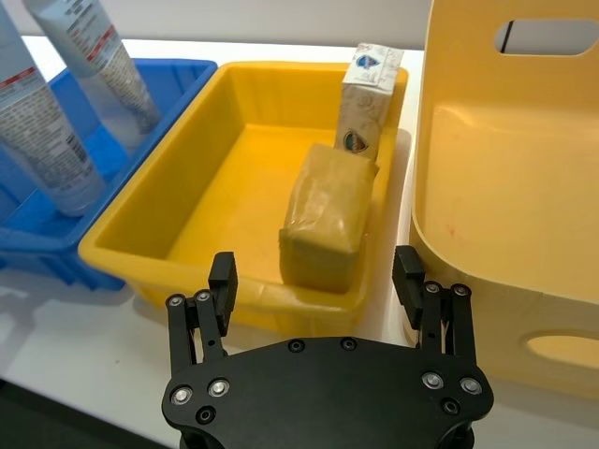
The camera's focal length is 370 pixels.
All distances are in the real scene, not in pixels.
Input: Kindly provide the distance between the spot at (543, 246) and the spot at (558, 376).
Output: That's roughly 100 millimetres.
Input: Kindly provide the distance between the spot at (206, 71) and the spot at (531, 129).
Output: That's roughly 306 millimetres.
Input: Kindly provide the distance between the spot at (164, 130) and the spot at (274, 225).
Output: That's roughly 117 millimetres.
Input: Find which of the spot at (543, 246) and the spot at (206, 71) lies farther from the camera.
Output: That would be the spot at (206, 71).
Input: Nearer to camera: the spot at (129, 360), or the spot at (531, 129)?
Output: The spot at (129, 360) is closest.
